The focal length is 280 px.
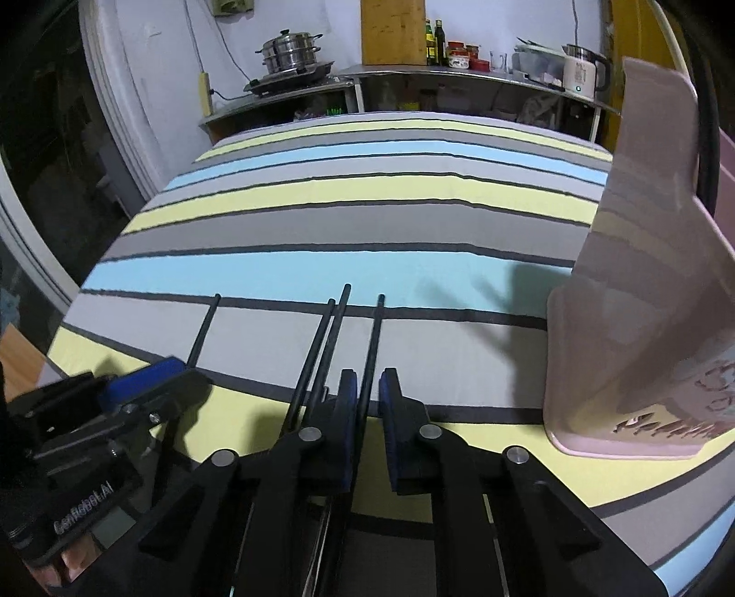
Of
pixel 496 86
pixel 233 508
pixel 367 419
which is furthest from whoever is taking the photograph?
pixel 496 86

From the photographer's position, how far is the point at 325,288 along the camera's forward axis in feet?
0.541

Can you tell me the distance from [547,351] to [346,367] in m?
0.103

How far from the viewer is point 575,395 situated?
8.6 centimetres

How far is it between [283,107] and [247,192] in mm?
1134

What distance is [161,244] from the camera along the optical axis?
0.235 metres

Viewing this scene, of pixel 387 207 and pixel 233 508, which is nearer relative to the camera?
pixel 233 508

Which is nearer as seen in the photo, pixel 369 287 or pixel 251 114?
pixel 369 287

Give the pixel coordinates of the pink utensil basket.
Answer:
[643,322]

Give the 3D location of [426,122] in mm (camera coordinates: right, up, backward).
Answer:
(90, 271, -342)

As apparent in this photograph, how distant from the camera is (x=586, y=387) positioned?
0.261 feet

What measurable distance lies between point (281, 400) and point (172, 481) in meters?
0.081

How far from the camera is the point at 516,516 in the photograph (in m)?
0.047

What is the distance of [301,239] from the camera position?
19.7 cm

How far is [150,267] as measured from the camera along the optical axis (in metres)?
0.214

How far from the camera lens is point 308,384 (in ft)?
0.430

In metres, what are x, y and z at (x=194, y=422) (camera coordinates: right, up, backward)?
(-0.091, -0.061, -0.123)

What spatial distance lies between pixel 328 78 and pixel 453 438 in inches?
51.86
